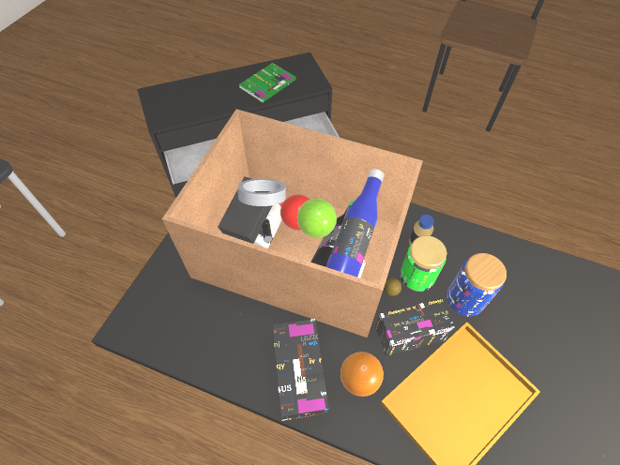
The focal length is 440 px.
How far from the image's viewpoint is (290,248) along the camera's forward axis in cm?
99.5

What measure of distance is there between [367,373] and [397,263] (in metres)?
0.292

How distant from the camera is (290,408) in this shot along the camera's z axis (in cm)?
77.0

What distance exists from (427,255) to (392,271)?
0.413ft

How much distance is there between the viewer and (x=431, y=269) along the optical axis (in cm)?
85.9

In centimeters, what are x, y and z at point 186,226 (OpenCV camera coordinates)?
(-21.3, -1.0, 76.5)

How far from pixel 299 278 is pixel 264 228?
0.642ft

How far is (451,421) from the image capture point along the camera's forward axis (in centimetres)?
78.9

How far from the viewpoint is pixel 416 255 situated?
85.8cm

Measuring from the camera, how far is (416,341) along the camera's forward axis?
83.0 cm

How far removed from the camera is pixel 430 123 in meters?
2.514

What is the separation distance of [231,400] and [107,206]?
1.650 metres

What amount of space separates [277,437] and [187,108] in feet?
4.342

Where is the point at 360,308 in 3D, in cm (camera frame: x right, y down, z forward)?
(9.2, 13.9, 78.3)

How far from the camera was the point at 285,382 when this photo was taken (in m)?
0.795

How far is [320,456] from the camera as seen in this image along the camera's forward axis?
155.7cm

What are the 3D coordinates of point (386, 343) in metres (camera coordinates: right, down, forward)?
(0.149, 0.215, 0.830)

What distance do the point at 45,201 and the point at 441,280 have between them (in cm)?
201.5
